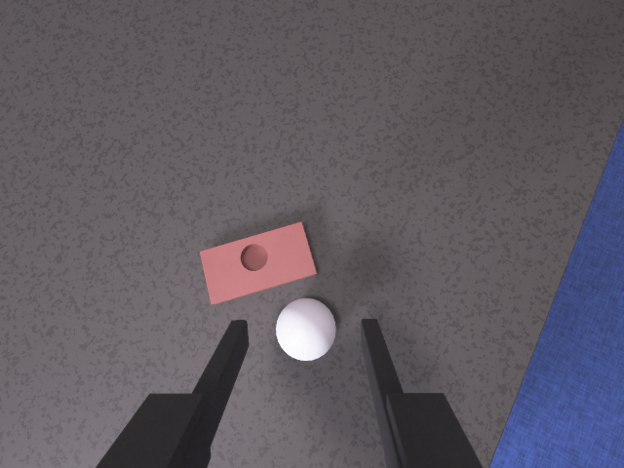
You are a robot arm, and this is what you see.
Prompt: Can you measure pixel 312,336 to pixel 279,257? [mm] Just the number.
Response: 68

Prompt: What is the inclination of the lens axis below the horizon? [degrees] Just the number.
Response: 79

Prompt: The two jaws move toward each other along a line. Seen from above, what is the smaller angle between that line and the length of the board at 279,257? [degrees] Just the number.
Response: 15

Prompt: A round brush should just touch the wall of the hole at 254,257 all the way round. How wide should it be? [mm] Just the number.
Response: 22

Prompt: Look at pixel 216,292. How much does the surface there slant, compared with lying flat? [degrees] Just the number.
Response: 0

